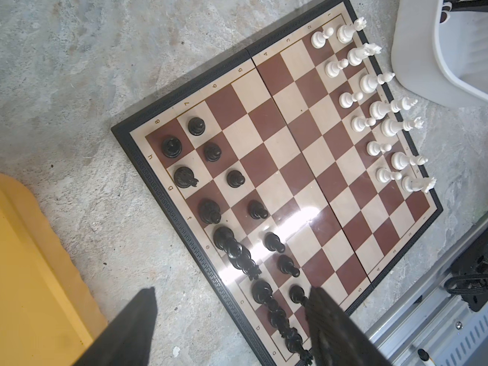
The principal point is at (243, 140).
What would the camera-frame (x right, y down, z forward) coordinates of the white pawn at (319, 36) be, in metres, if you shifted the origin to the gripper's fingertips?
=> [0.095, -0.171, 0.172]
